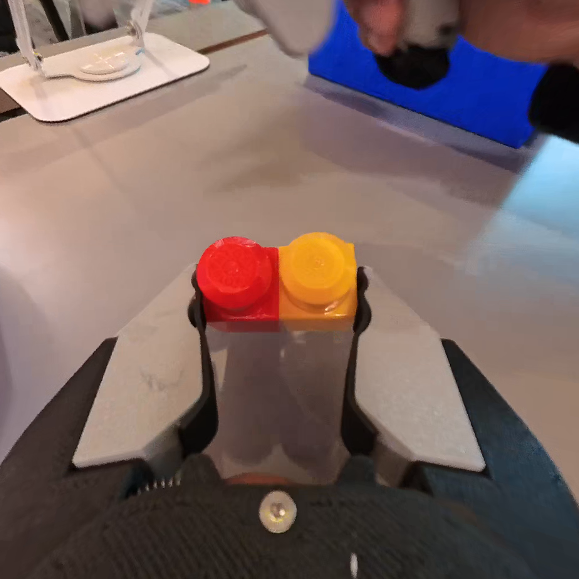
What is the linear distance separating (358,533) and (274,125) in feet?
1.173

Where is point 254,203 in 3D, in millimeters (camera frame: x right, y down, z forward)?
(-30, -73, 262)

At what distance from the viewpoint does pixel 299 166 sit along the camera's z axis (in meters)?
0.293

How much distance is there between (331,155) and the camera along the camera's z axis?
1.003 ft

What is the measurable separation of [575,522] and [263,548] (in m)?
0.052

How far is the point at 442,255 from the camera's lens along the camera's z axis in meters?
0.234

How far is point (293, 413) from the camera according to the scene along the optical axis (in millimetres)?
166

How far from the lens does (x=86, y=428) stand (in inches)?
2.52

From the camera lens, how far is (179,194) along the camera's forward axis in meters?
0.265

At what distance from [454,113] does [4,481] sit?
0.415 metres

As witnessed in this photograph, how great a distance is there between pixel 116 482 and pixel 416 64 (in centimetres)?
20.4

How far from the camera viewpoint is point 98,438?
62 mm

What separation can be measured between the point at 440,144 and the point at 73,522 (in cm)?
37.8

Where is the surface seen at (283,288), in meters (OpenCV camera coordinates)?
(-0.002, 0.000, 0.117)

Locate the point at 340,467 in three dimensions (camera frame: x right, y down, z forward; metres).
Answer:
(0.025, 0.088, 0.153)

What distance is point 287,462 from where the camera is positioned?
0.153 metres

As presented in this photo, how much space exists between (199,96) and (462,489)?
0.429 meters

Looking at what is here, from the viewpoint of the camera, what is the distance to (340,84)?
1.288ft
